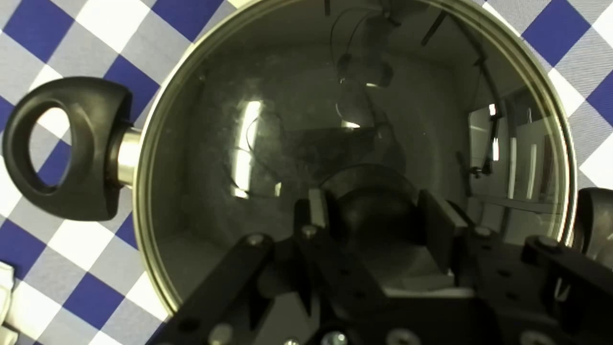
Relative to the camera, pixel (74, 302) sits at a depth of 32.7 cm.
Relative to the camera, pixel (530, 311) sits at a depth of 8.2 cm.
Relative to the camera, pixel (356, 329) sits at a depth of 7.8 cm.
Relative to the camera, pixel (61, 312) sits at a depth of 32.8 cm.
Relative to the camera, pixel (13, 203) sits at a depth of 30.6 cm.
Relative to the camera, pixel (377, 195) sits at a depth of 15.7 cm.
